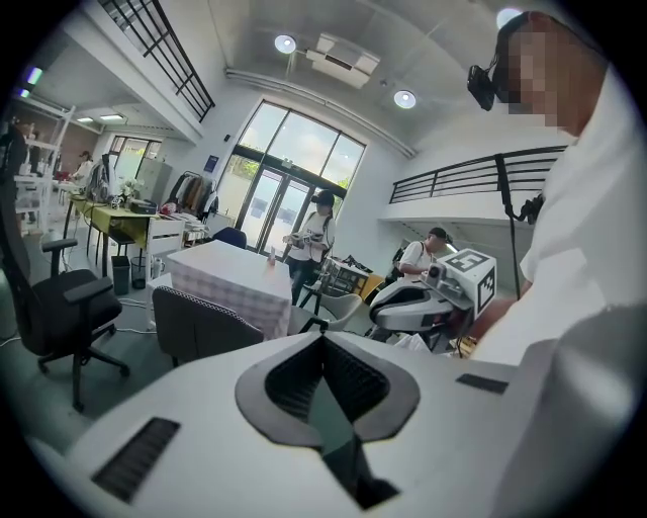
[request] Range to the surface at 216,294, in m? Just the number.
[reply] 0.67
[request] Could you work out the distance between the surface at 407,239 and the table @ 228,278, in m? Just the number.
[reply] 5.31
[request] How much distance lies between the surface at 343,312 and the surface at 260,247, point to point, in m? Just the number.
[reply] 3.59
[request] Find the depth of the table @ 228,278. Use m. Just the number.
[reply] 0.69
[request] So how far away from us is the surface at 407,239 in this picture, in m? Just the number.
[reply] 4.75
